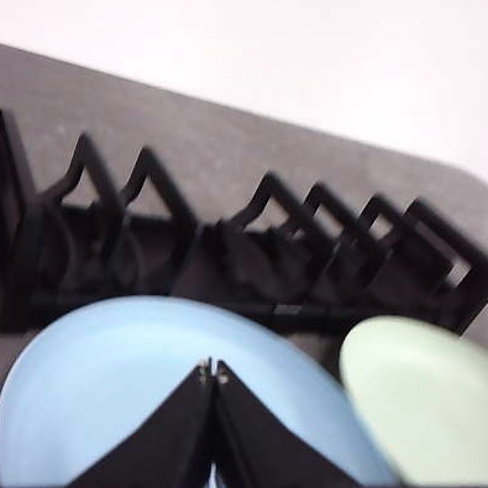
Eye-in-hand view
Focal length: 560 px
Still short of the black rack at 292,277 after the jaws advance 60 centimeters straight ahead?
no

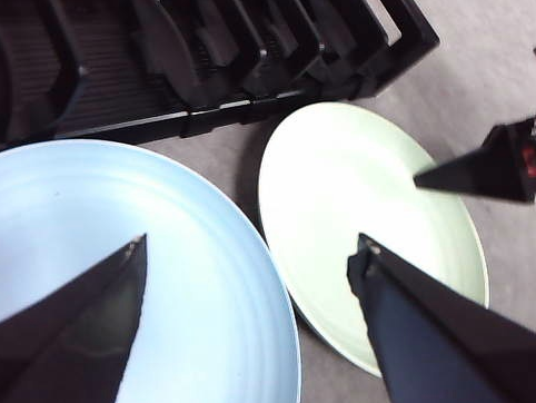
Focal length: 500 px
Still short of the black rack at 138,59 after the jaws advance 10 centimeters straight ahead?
yes

